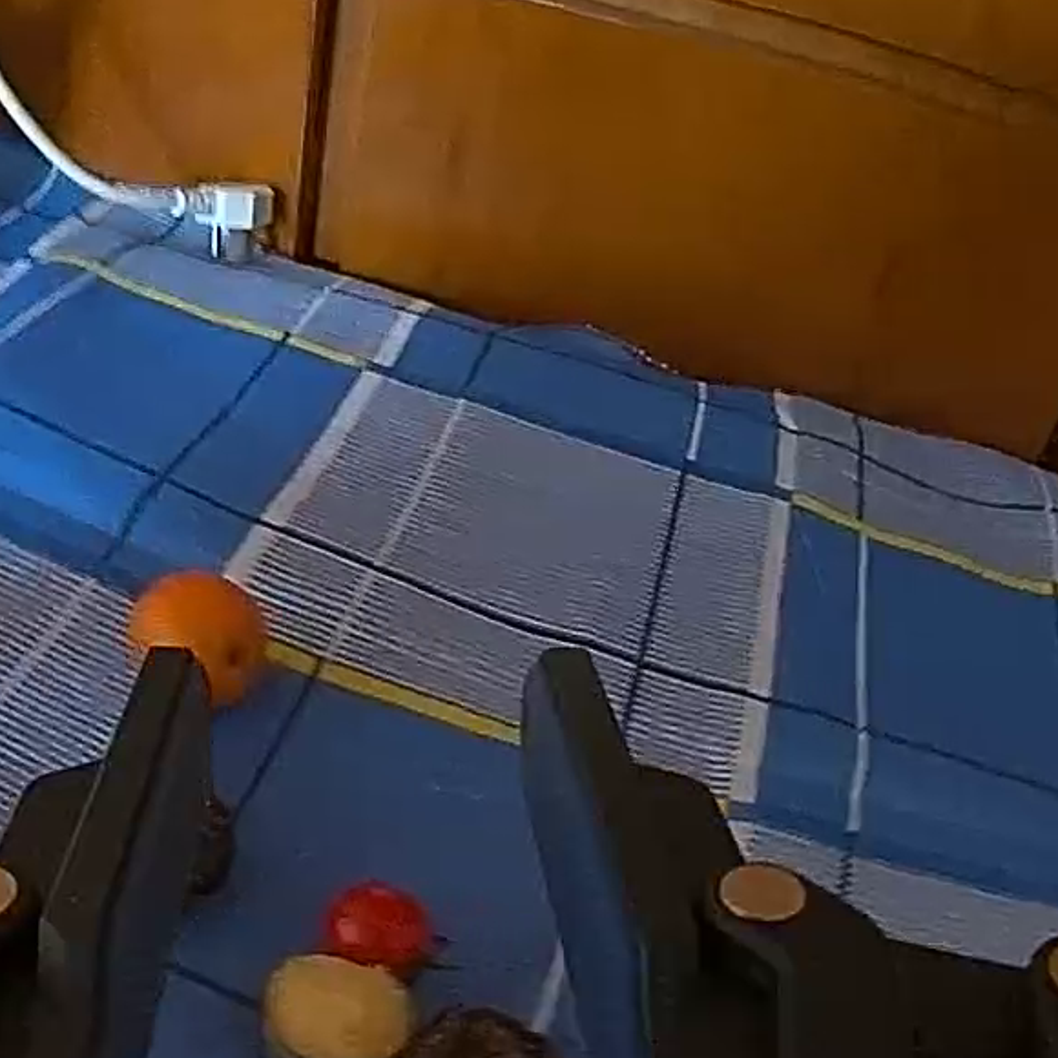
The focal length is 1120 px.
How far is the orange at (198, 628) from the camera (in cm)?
31.0
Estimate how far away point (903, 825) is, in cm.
30.0
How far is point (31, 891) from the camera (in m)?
0.076
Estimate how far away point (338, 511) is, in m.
0.390
